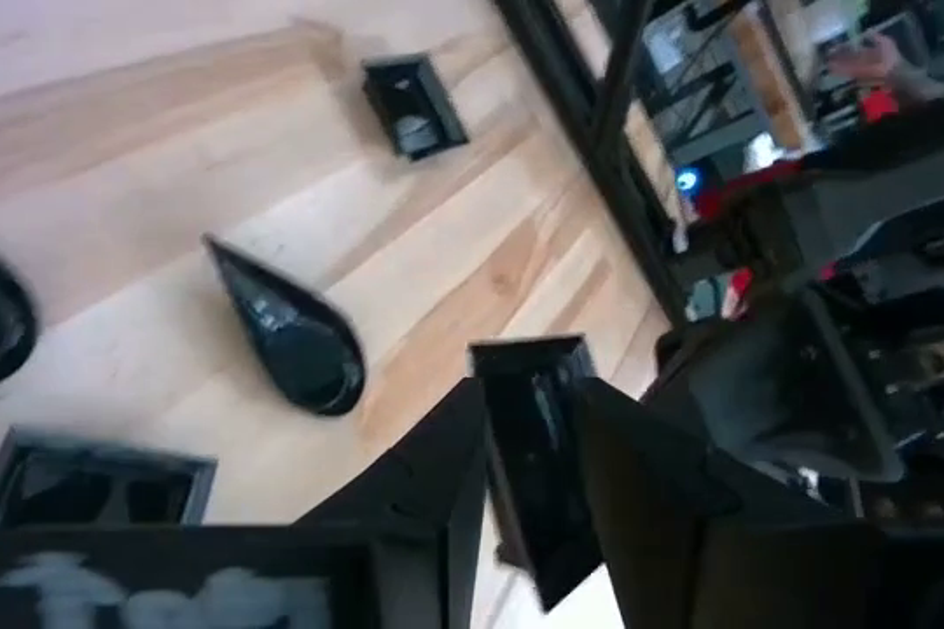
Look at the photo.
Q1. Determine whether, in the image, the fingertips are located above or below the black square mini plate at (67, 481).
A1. above

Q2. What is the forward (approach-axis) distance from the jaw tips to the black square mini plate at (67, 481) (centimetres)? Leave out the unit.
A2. 5.1

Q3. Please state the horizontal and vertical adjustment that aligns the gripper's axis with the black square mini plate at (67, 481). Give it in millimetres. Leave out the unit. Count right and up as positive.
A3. [-144, -57]

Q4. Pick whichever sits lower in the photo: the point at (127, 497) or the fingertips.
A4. the point at (127, 497)

